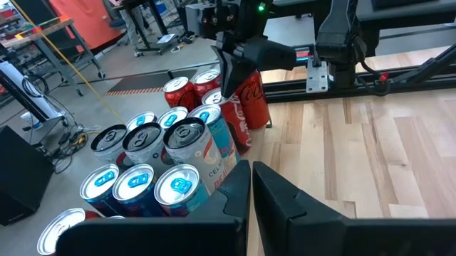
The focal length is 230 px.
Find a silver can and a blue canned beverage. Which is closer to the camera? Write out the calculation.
Silver can: at (143, 145), depth ~ 28.4 cm
Blue canned beverage: at (181, 194), depth ~ 23.3 cm
Depths: 23.3 < 28.4
Answer: blue canned beverage
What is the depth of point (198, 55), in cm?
346.7
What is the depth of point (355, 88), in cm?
53.0
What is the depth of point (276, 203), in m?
0.067
